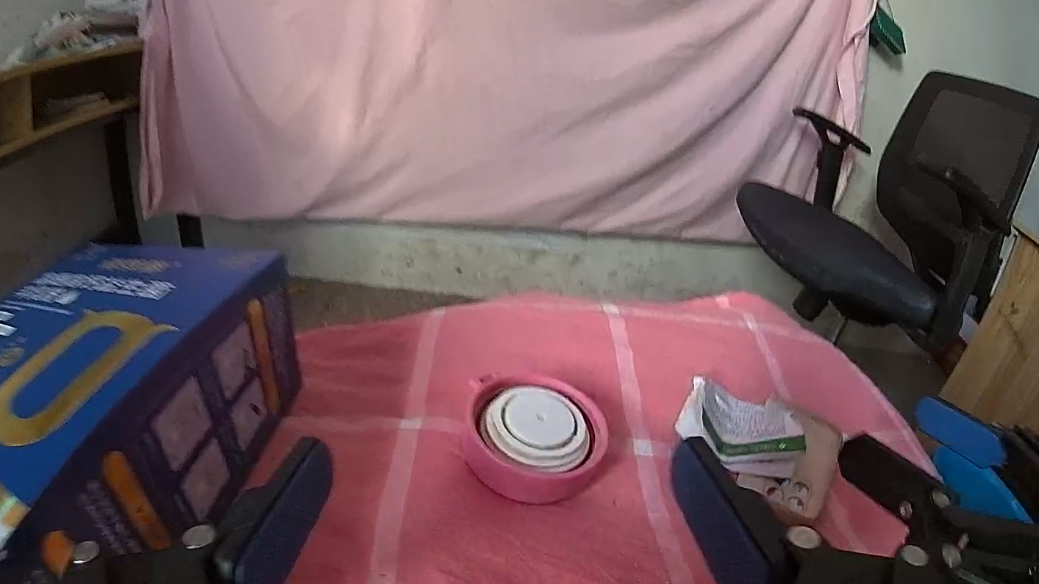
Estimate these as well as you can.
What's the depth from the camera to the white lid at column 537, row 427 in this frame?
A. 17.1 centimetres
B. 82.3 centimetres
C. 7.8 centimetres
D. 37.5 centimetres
A. 17.1 centimetres
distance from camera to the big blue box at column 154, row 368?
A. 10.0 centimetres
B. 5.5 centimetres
A. 10.0 centimetres
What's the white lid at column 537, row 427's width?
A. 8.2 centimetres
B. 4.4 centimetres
B. 4.4 centimetres
